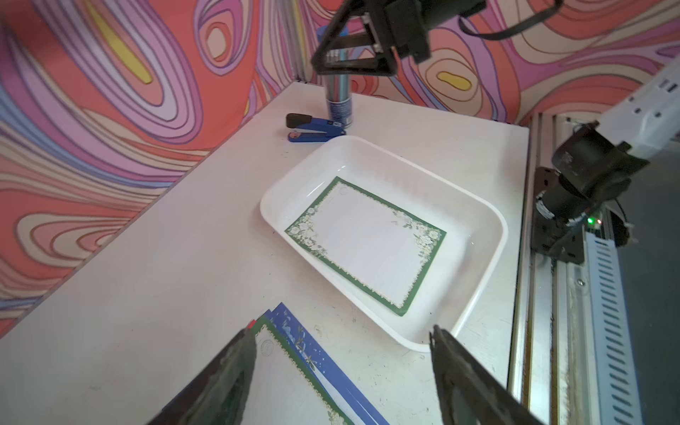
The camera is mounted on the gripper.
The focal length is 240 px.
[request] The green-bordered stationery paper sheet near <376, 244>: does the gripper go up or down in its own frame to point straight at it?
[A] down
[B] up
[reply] [A]
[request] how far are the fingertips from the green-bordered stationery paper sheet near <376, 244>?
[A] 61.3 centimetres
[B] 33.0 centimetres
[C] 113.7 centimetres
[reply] [B]
